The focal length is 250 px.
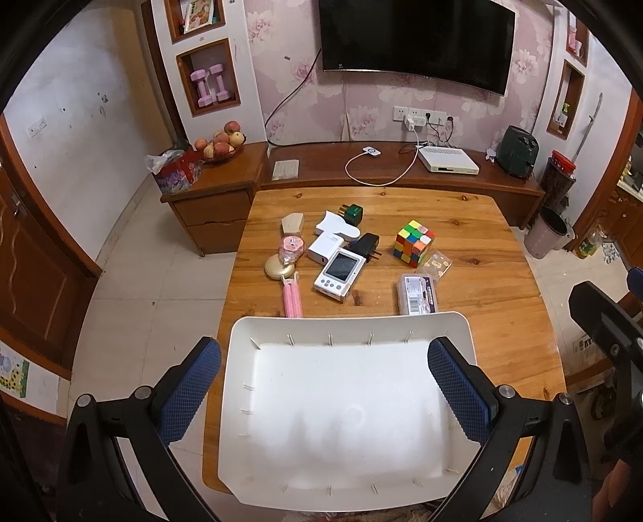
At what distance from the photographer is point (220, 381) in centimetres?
32.8

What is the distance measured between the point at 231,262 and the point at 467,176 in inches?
54.14

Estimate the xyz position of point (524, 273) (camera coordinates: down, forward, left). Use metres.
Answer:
(0.011, 0.415, -0.450)

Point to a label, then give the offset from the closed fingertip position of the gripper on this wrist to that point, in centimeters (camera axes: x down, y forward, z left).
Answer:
[418,294], offset (0.7, 23.9, -15.2)

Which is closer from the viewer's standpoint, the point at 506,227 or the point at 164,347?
the point at 506,227

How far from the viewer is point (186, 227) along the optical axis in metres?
1.14

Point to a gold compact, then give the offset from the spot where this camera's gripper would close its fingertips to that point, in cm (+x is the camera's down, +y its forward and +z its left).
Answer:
[277, 267], offset (-3.6, 30.1, 7.8)

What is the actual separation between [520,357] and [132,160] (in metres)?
2.74

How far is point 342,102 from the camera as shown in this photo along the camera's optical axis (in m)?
1.11

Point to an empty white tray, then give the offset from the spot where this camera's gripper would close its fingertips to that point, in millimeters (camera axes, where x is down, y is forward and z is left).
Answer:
(241,402), offset (147, 158, 109)

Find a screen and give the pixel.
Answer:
[340, 274]

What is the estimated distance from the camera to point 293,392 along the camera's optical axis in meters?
0.32

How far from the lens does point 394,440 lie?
0.27 m

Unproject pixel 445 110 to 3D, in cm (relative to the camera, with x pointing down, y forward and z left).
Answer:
(-92.1, 109.5, -71.9)

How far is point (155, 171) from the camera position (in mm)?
787

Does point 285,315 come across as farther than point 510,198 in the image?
No

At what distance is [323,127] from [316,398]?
1.34 m

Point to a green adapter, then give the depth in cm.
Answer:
[353, 215], 47.6 cm

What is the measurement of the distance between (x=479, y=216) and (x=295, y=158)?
1.00 m

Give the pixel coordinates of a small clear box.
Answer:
(438, 263)

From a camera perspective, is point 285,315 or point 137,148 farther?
point 137,148

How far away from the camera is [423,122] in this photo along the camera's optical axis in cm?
115.9

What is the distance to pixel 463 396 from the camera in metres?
0.07
